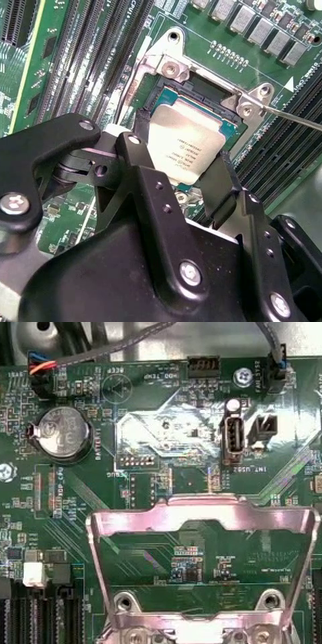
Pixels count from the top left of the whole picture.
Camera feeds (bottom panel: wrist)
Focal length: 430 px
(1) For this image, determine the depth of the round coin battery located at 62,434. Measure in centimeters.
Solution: I'd say 16.3 centimeters.
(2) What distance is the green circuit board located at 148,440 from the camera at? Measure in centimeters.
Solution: 16.9 centimeters from the camera.
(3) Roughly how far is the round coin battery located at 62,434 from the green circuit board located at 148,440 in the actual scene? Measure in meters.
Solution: Roughly 0.033 meters.
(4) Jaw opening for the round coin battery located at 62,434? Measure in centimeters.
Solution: 2.1 centimeters, roughly.
